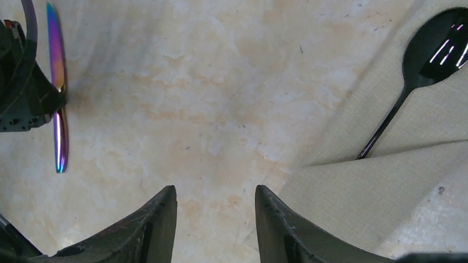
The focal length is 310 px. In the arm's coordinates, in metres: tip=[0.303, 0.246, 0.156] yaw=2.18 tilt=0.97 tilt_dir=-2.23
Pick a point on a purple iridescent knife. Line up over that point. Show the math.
Purple iridescent knife: pixel (55, 45)
Spot straight below the gripper: (280, 178)
Offset right in the image: about -0.284 m
Offset up in the image: about 0.161 m
Image right, in the arm's axes = (cos(yaw), sin(yaw)) = (cos(2.18), sin(2.18)) = (-0.572, 0.820)
Image up, in the arm's axes = (-sin(yaw), cos(yaw)) = (-0.820, -0.572)
Move = offset right * image right + offset up * image up = -0.284 * (-0.572, 0.820) + 0.161 * (-0.820, -0.572) = (0.030, -0.325) m
Goal = tip + move = (0.303, 0.246) + (0.030, -0.325) = (0.333, -0.079) m
Length of the move = sqrt(0.030^2 + (-0.325)^2) = 0.326 m
Lined up before moving (within 0.02 m)? 0.326 >= 0.02, so no
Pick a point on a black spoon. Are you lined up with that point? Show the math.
Black spoon: pixel (443, 45)
Spot straight below the gripper: (280, 178)
Offset right in the image: about 0.121 m
Offset up in the image: about 0.096 m
Image right, in the arm's axes = (cos(yaw), sin(yaw)) = (cos(2.18), sin(2.18)) = (-0.572, 0.820)
Image up, in the arm's axes = (-sin(yaw), cos(yaw)) = (-0.820, -0.572)
Move = offset right * image right + offset up * image up = 0.121 * (-0.572, 0.820) + 0.096 * (-0.820, -0.572) = (-0.148, 0.044) m
Goal = tip + move = (0.303, 0.246) + (-0.148, 0.044) = (0.155, 0.290) m
Length of the move = sqrt((-0.148)^2 + 0.044^2) = 0.154 m
Lined up (within 0.02 m)? 0.154 >= 0.02, so no
